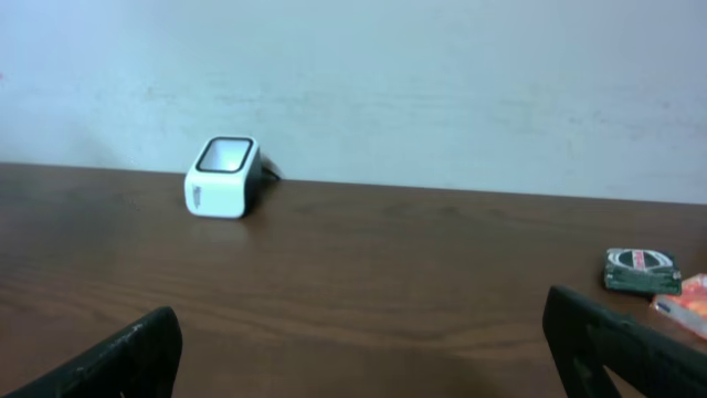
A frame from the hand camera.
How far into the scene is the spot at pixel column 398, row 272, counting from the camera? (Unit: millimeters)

422 mm

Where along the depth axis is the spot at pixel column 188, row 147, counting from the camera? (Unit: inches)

25.4 in

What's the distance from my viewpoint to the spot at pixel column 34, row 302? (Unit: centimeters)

36.5 cm

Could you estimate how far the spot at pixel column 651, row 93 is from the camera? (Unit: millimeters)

533 mm

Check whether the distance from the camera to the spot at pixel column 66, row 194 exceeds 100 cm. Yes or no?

no

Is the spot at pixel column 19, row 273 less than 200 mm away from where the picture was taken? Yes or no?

no

